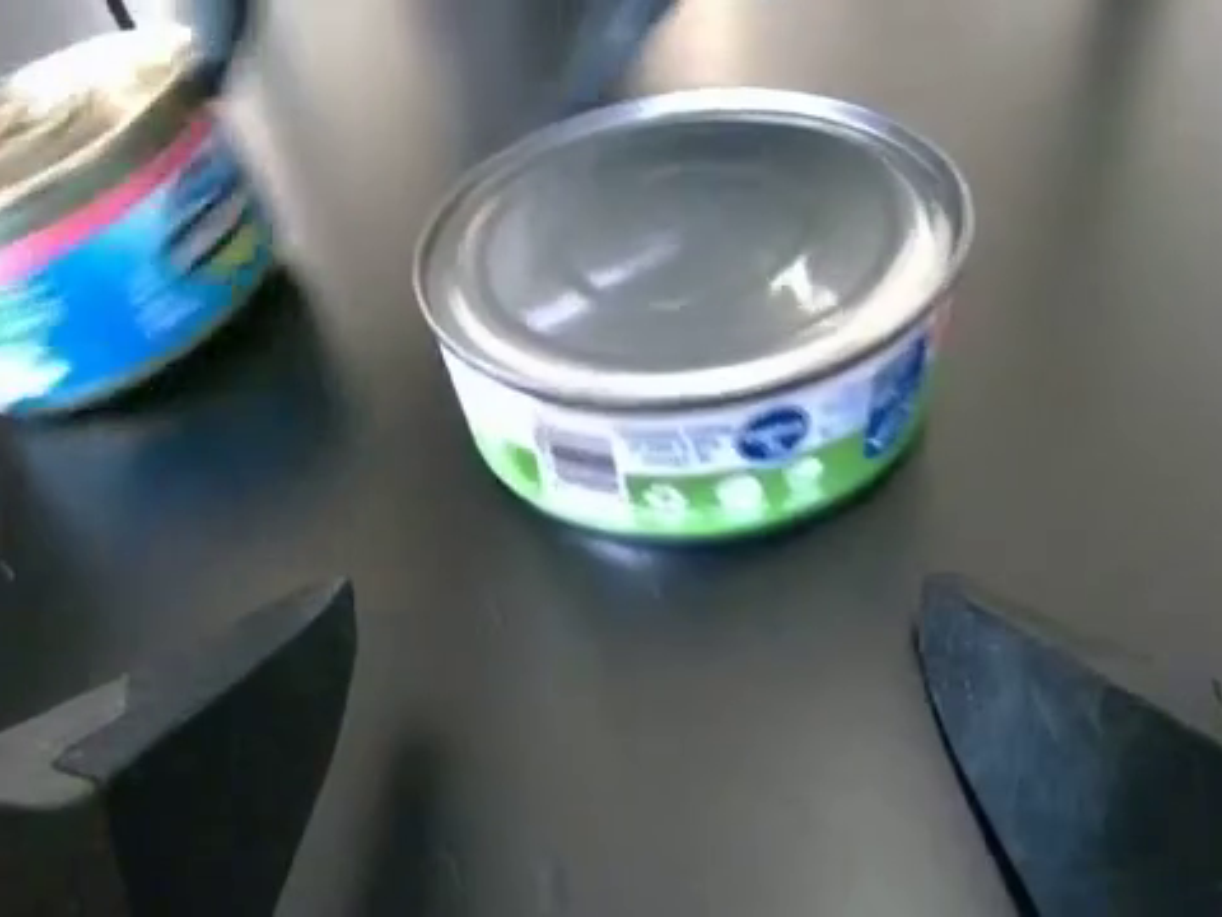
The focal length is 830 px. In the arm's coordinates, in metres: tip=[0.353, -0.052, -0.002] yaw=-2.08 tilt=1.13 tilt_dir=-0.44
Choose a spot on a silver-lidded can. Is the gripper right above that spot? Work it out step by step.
Silver-lidded can: pixel (655, 360)
Where the gripper would land: (645, 639)
Gap right in the image ~ 0.005 m
Gap up in the image ~ 0.022 m
Image right, in the arm's axes = (cos(yaw), sin(yaw)) = (cos(-2.08), sin(-2.08)) = (-0.487, -0.873)
Image up, in the arm's axes = (-sin(yaw), cos(yaw)) = (0.873, -0.487)
Move = gap right * image right + gap up * image up = 0.005 * (-0.487, -0.873) + 0.022 * (0.873, -0.487) = (0.017, -0.015) m
New position = tip + move = (0.353, -0.052) + (0.017, -0.015) = (0.370, -0.067) m
Distance to move = sqrt(0.017**2 + (-0.015)**2) = 0.023 m
Lined up (within 0.02 m)? 0.023 >= 0.02, so no
